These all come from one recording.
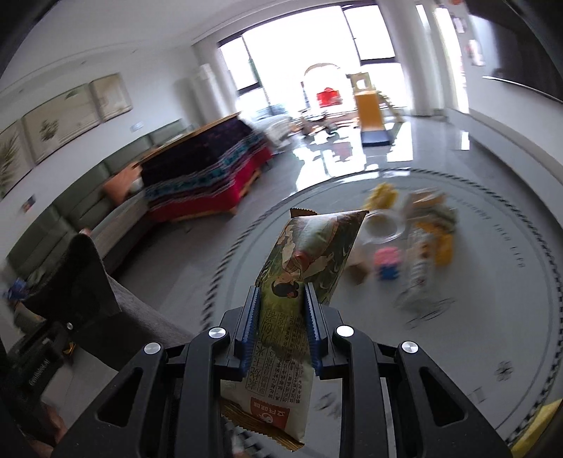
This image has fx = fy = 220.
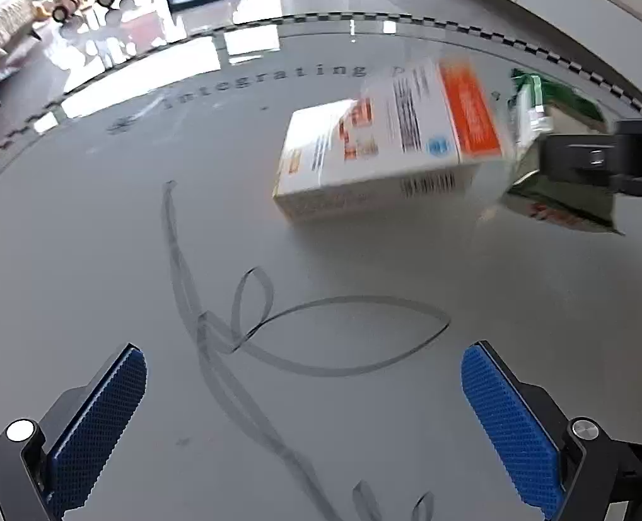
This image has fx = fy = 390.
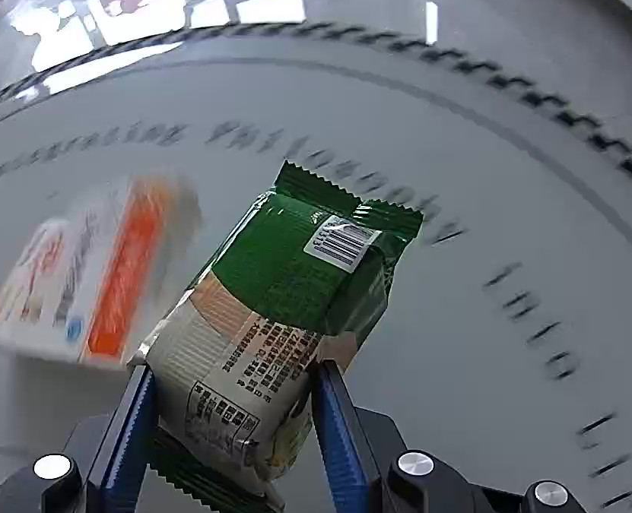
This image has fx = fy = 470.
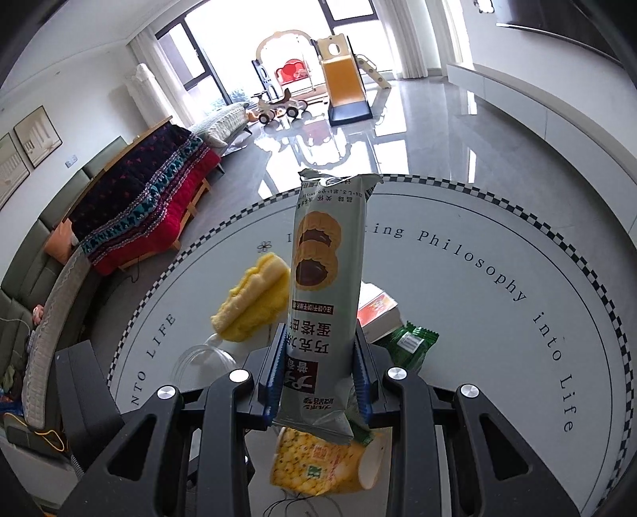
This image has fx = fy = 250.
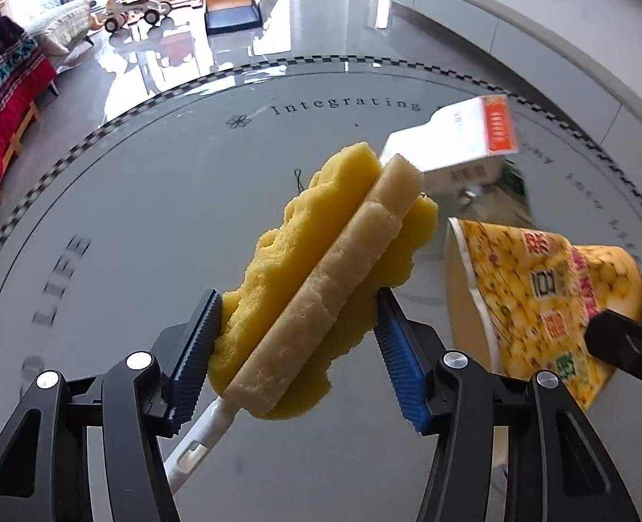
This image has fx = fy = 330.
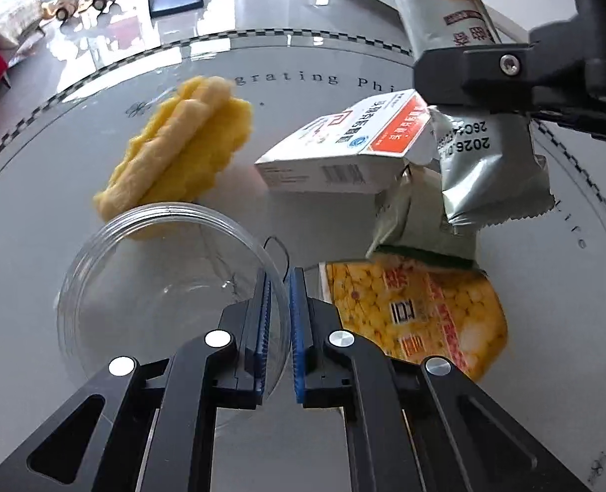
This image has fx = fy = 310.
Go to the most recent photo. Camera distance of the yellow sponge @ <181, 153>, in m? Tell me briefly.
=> Around 0.153 meters.
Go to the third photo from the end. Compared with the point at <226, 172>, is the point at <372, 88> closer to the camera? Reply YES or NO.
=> NO
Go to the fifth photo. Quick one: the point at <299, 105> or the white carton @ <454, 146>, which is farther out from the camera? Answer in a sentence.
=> That would be the point at <299, 105>.
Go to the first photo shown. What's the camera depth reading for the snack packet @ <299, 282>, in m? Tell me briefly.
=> Depth: 0.115 meters.
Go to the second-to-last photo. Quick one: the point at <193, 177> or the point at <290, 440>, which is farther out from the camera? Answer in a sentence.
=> The farther one is the point at <193, 177>.
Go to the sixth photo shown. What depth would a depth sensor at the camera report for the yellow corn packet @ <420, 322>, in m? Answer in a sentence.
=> The depth is 0.114 meters.
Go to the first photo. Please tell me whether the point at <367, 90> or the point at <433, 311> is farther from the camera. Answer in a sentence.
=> The point at <367, 90> lies farther out.
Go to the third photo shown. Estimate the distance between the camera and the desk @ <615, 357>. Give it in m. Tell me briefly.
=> Estimated at 0.165 meters.
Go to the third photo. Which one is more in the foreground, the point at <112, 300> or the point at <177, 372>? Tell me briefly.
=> The point at <177, 372>.
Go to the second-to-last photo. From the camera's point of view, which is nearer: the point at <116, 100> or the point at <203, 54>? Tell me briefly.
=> Closer: the point at <116, 100>
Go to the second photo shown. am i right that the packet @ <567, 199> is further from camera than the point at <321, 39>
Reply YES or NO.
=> NO
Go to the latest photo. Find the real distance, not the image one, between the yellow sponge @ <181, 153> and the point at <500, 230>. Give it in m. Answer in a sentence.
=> That's roughly 0.225 meters.
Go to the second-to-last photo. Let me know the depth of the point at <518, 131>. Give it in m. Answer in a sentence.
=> I'd estimate 0.323 meters.
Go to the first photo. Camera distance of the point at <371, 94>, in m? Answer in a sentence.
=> It's roughly 2.092 meters from the lens.
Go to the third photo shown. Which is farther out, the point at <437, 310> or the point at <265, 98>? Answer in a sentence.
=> The point at <265, 98> is the farther one.
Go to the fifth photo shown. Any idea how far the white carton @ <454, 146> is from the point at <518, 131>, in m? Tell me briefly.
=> Around 0.222 meters.
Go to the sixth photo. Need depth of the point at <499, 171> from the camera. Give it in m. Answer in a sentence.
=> It's 0.087 meters away.
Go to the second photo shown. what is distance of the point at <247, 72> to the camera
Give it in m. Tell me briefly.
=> Close to 0.296 meters.
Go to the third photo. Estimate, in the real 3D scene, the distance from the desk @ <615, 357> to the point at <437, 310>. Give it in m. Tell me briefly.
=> Roughly 0.084 meters in a straight line.
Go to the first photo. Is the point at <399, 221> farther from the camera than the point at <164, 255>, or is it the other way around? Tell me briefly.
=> Farther: the point at <164, 255>
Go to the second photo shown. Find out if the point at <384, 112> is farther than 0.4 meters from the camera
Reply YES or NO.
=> NO
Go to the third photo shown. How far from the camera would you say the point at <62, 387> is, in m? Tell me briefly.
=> Approximately 0.182 meters.
